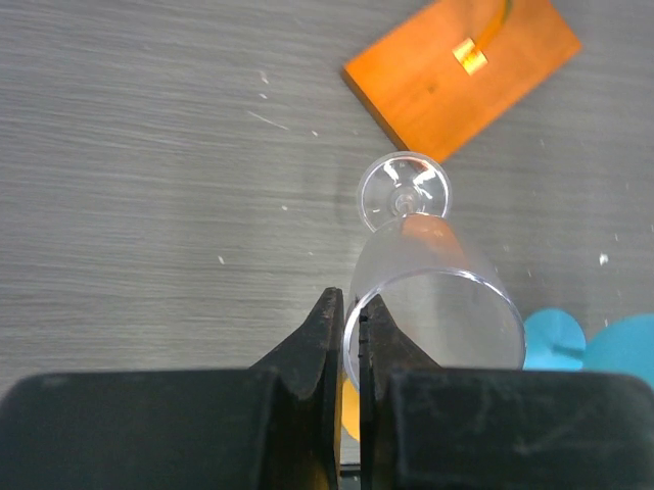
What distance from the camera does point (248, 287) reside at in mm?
381

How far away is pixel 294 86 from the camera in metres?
0.40

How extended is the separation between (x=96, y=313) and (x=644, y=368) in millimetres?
394

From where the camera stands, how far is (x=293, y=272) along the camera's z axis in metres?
0.39

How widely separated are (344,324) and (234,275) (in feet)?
0.89

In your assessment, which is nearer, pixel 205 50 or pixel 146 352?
pixel 146 352

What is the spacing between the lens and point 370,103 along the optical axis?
0.39 m

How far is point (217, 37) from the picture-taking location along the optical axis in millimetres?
397

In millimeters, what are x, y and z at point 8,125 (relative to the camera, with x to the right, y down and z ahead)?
(-255, -97, 370)

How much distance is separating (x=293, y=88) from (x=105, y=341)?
0.875 feet

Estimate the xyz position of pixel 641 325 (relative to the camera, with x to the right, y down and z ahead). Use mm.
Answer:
(207, 53, 275)

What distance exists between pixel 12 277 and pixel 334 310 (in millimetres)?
345

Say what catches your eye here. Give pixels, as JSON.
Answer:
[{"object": "clear wine glass", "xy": [429, 286]}]

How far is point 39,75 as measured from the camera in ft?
1.24

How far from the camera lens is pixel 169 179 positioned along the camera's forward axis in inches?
15.01

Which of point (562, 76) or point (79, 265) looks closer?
point (79, 265)

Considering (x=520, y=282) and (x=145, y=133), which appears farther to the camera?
(x=520, y=282)

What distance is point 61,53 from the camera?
0.38 metres
